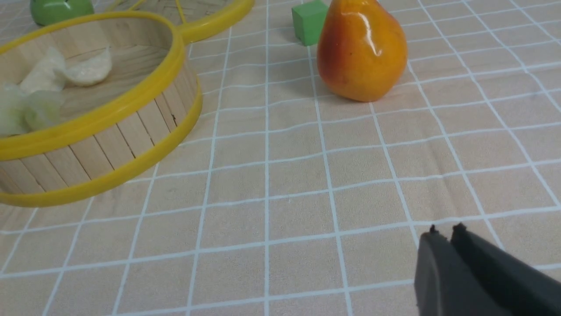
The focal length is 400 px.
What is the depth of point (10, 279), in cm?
28.3
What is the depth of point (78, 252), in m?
0.292
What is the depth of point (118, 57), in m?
0.437
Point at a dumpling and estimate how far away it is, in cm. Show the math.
Pixel: (86, 73)
Edge pixels: (68, 80), (111, 61)
Size in pixels = √((111 − 68)² + (80 − 61)²) = 47 px
Physical size ≈ 4.6 cm
Distance = focal length × physical size ÷ size in pixels = 400 × 4.6 ÷ 47 = 39.1 cm
